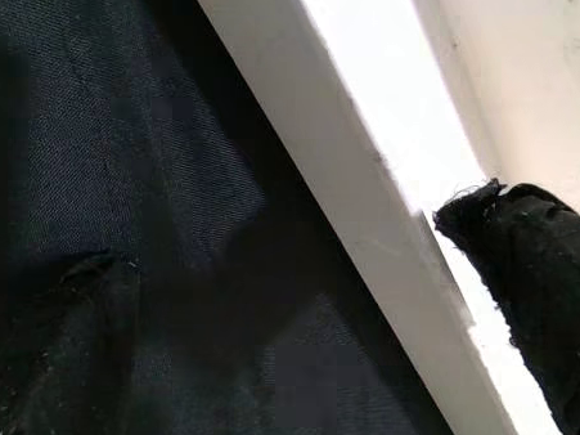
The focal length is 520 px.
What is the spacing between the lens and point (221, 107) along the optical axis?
0.109 m

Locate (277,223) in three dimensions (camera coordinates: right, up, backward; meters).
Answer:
(-0.003, -0.001, -0.126)

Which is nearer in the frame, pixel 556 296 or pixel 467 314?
pixel 556 296

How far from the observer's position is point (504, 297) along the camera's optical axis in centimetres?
8.8

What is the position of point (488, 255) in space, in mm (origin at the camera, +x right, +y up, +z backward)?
(33, -6, -91)

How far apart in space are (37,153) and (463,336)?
0.091 meters

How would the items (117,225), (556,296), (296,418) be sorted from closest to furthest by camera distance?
(556,296), (117,225), (296,418)

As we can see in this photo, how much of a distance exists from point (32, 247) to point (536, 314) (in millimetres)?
85

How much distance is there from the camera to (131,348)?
0.093 m

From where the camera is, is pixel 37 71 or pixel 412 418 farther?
pixel 412 418

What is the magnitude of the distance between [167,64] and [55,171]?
2.9 centimetres

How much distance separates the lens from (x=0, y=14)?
8.9cm

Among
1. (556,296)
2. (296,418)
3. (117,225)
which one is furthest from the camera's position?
(296,418)

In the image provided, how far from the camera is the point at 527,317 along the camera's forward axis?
0.262ft

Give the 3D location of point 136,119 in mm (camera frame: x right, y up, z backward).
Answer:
(-30, 19, -101)

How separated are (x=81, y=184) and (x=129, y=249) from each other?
0.016 m

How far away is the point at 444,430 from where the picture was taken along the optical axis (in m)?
0.170

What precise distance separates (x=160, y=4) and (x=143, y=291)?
57 millimetres

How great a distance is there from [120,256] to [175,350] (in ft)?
0.095

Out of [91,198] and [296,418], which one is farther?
[296,418]

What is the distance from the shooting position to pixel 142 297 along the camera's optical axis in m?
0.105

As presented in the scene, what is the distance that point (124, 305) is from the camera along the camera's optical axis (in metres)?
0.093

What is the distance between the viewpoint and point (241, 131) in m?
0.113
